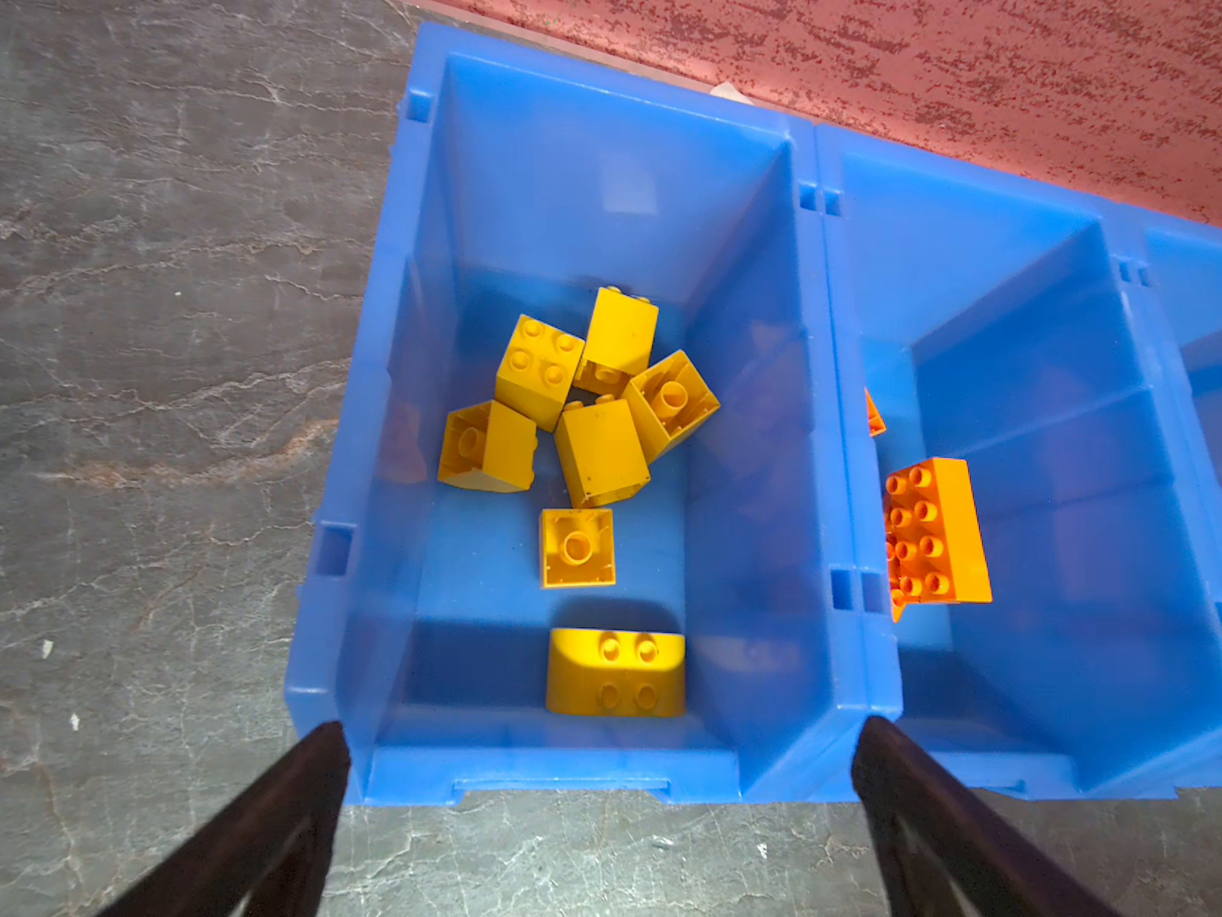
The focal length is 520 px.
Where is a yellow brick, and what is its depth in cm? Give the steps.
Location: (624, 316)
Edges: (587, 335), (650, 353)
Apparent size = sqrt((650 - 587)^2 + (353 - 335)^2) = 66 px
Real size: about 3.1 cm
Distance = focal length * real size / apparent size = 520 * 3.1 / 66 = 24.4 cm
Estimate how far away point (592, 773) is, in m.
0.178
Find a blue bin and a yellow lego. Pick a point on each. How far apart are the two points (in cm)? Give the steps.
Blue bin: pixel (573, 176), depth: about 22.0 cm
Yellow lego: pixel (614, 673), depth: about 21.9 cm
Offset in the image plane: about 19.8 cm
Depth offset = 22.0 - 21.9 = 0.1 cm
Distance = sqrt(offset in the image plane^2 + depth offset^2) = sqrt(19.8^2 + 0.1^2) = 19.8 cm
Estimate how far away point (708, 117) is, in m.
0.196
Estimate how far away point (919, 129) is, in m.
0.402
